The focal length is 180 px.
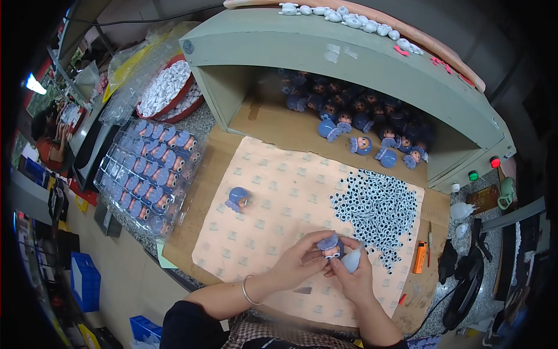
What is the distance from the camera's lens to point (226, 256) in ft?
1.088

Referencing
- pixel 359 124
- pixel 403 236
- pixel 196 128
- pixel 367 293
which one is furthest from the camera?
pixel 196 128

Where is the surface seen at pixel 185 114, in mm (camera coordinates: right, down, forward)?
(-289, -188, 433)

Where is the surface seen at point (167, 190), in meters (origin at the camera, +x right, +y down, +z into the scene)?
(-0.238, 0.023, 0.305)

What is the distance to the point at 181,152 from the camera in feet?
1.078

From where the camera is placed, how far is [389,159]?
356mm

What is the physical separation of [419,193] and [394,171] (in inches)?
3.68

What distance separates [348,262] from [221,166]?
33.8 centimetres

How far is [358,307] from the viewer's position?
23.0cm

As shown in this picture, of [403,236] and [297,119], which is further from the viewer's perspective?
[297,119]

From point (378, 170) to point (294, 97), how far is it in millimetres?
273

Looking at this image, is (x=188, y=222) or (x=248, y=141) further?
(x=248, y=141)

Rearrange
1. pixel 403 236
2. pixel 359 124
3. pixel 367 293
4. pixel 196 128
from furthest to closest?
pixel 196 128
pixel 359 124
pixel 403 236
pixel 367 293

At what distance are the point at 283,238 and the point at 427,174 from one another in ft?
1.336

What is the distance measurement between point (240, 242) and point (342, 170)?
270mm

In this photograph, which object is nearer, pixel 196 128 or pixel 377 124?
pixel 377 124

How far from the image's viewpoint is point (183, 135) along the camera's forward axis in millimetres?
320

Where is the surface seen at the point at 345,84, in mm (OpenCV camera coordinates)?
(167, -262, 426)

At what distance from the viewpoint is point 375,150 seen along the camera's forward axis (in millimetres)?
387

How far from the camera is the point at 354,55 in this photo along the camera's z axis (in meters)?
0.166

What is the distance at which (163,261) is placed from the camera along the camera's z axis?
32.1 centimetres

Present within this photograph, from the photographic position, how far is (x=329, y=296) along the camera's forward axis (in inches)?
11.81

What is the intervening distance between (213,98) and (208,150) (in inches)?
5.62
